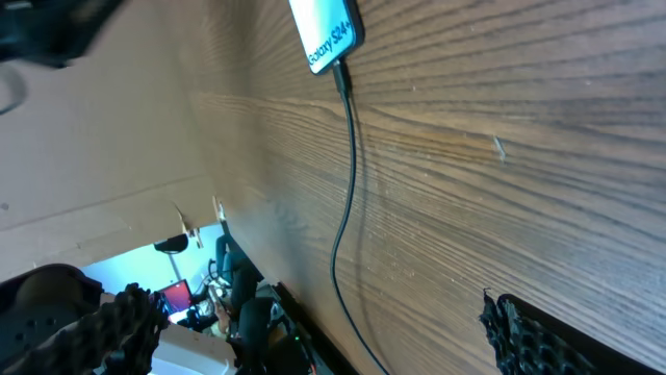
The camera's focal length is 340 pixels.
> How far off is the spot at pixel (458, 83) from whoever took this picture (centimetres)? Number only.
18.0
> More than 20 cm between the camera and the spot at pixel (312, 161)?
Yes
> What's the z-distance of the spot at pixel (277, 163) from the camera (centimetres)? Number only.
46.3
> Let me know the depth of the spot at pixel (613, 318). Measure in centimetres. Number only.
15.0
